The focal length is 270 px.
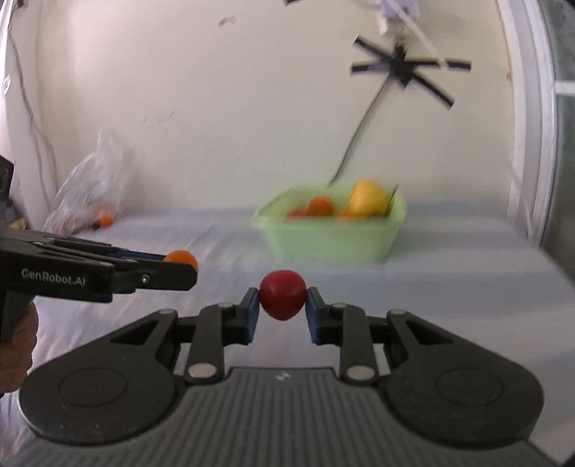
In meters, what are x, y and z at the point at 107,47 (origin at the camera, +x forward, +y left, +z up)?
(0.447, 0.445, 0.471)

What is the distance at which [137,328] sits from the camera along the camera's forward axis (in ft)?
0.240

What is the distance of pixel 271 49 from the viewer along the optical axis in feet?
1.327

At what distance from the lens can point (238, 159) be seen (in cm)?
51.4

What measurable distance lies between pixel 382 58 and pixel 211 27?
333 millimetres

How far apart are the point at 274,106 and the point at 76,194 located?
0.505 m

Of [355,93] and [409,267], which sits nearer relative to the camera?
[409,267]

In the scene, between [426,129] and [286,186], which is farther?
[286,186]

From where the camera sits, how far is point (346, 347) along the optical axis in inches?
2.70

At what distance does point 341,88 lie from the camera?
0.412 m

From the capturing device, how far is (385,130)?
1.396 feet

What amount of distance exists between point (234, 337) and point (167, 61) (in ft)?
1.926

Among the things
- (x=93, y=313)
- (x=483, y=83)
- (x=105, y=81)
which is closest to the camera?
(x=93, y=313)

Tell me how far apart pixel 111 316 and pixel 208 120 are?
1.339 feet

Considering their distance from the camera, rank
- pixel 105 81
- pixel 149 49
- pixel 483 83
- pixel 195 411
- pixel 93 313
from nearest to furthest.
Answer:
pixel 195 411, pixel 93 313, pixel 483 83, pixel 149 49, pixel 105 81

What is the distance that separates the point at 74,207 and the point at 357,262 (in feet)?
2.005

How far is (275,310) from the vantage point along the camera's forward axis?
5.22 inches

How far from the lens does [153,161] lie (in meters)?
0.559

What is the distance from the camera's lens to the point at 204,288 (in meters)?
0.272

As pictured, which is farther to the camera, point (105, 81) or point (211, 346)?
point (105, 81)

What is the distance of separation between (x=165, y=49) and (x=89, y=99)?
0.289 metres

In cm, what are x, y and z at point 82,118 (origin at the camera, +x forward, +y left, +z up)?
(54.8, 56.5, 32.4)

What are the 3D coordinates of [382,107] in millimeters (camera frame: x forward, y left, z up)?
(408, -176, 219)
